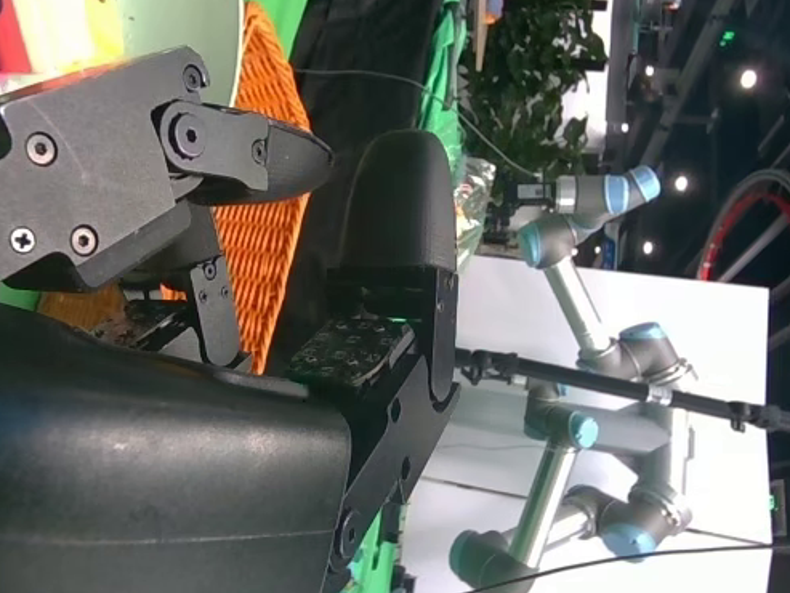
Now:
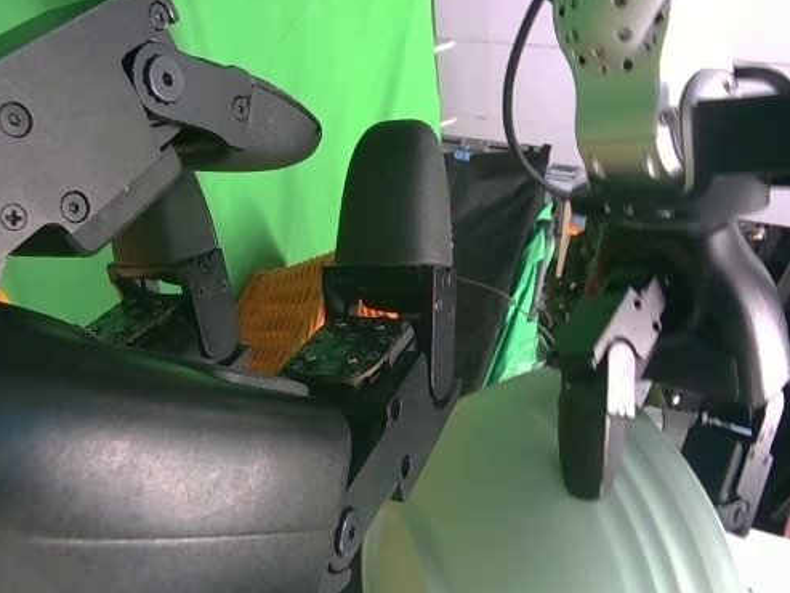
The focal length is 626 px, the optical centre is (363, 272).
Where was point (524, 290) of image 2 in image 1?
[437, 77]
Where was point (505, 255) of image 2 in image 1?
[415, 45]
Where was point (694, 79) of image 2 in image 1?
out of view
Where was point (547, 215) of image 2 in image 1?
out of view
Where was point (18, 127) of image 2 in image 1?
moved
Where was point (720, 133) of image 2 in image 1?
out of view
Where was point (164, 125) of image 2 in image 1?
on the gripper
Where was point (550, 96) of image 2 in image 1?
out of view
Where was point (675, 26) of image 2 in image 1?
out of view
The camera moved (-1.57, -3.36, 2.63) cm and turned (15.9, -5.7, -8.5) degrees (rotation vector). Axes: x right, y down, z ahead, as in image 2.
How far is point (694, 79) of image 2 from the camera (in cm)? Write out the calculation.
Match in image 1: out of view, so can't triangulate
Depth ~ 23.4 cm
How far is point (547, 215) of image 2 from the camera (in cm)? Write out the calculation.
Match in image 1: out of view, so can't triangulate
Depth ~ 125.9 cm
